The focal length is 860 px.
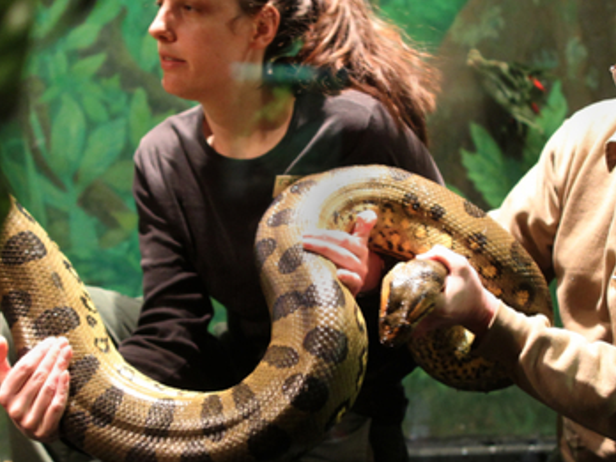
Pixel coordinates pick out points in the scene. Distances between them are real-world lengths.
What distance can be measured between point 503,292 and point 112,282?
1.12m

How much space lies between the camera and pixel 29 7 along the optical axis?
0.35 meters

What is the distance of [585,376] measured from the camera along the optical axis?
1.16 m

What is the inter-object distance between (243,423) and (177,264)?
1.05 ft

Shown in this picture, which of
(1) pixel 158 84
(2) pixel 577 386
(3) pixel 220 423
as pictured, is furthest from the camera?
(1) pixel 158 84

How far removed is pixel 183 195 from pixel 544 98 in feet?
2.79

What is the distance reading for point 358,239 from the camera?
1445 mm

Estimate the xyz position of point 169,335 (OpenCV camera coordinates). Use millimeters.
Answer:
(-243, 184, 1493)

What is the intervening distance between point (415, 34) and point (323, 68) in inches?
15.9

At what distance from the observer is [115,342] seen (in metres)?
1.54

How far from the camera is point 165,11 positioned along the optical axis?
1.29 metres

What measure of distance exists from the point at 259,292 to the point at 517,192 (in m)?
0.49

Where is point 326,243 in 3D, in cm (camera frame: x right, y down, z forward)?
(3, 2, 140)

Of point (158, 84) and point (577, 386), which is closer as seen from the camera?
point (577, 386)

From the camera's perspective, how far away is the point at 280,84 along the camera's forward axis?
127 centimetres

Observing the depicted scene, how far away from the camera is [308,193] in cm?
138

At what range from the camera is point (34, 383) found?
1380mm

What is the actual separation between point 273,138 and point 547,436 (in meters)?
1.41

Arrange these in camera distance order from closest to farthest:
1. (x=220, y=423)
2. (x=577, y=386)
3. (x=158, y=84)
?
(x=577, y=386), (x=220, y=423), (x=158, y=84)

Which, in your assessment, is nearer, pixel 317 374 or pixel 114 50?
pixel 317 374

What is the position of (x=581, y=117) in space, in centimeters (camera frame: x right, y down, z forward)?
(46, -19, 144)

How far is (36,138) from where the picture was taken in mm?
1937

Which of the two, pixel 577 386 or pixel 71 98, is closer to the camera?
pixel 577 386
